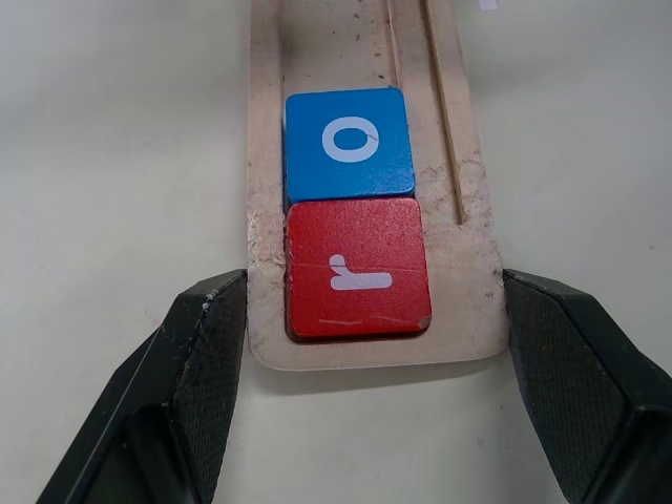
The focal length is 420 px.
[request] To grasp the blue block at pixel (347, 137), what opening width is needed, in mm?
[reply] 31 mm
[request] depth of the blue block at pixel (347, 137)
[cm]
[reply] Roughly 10.5 cm from the viewpoint.
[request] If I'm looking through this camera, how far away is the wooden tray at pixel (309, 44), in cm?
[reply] I'd estimate 12.4 cm.
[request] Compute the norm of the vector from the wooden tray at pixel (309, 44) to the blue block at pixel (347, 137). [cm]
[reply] 4.0 cm
